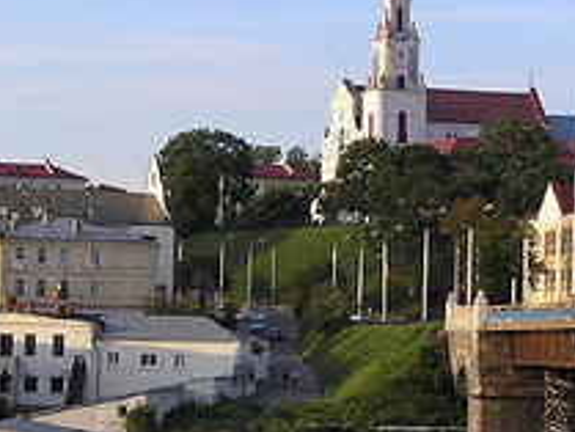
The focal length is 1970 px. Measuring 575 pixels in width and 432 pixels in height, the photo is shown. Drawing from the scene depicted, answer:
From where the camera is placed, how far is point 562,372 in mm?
69300

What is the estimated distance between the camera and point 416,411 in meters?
73.6

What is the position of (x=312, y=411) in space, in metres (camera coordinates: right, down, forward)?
(0.92, 7.33, 74.61)

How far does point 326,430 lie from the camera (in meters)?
70.3

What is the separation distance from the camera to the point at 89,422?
71781mm

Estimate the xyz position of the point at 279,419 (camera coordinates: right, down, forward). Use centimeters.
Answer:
(-31, 752, 7346)

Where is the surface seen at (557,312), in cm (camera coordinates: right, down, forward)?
(879, 313, 6485)

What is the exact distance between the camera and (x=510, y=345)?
70970mm

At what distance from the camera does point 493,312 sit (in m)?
71.7

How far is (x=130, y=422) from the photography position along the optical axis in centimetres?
7063

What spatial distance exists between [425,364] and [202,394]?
9.20 metres

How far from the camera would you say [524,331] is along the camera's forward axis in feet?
224

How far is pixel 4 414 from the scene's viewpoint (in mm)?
77953
